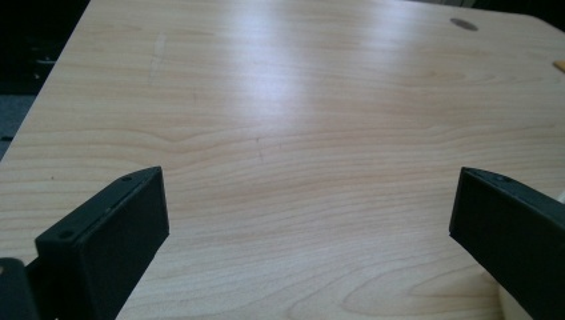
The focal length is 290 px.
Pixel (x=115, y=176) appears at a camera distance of 16.9 centimetres.
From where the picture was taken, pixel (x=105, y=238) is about 6.0 centimetres away.
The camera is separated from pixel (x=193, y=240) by 15.3 centimetres.
